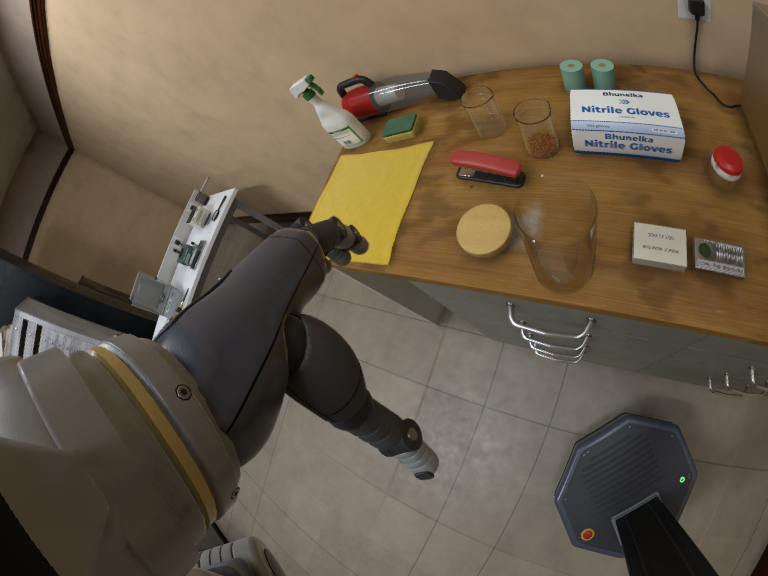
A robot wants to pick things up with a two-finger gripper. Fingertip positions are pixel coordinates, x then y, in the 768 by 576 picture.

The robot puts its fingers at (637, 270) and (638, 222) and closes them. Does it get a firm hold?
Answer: Yes

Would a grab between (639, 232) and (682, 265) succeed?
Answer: No

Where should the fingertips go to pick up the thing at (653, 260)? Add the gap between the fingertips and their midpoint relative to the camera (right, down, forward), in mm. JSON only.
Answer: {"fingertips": [[657, 223], [664, 276]], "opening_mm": 89, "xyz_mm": [416, -59, 330]}

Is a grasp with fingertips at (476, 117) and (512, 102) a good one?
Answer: No

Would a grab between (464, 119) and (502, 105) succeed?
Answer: Yes

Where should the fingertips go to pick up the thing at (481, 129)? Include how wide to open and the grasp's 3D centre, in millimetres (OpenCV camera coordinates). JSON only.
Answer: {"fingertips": [[468, 121], [501, 106]], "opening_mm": 78, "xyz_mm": [204, -351, 532]}

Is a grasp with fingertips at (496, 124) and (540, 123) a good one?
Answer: No

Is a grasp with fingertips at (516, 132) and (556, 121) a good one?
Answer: Yes

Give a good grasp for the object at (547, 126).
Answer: [[512, 131], [559, 132]]

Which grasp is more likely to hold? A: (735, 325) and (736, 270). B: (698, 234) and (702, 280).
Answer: B

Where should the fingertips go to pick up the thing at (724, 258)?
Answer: [[716, 238], [719, 282]]

